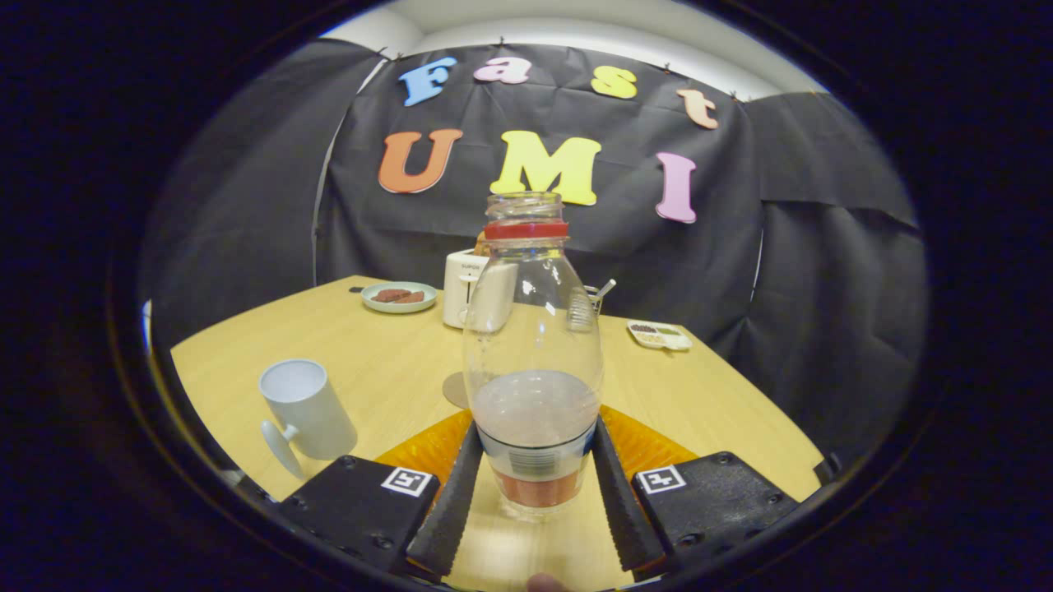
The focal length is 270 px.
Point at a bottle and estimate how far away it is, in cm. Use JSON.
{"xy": [531, 330], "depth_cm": 9.5}
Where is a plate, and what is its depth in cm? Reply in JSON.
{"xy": [385, 307], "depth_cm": 50.5}
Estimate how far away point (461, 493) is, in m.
0.07
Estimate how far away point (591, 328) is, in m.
0.10
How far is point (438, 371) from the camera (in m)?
0.34
